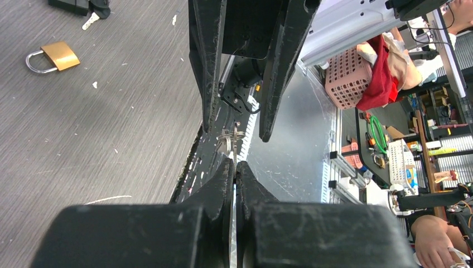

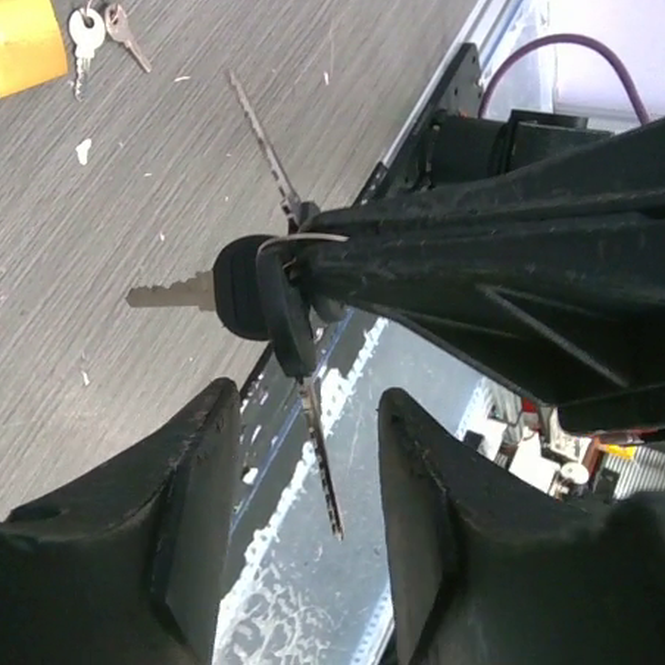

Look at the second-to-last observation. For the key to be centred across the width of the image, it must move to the right.
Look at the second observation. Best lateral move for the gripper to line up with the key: left.
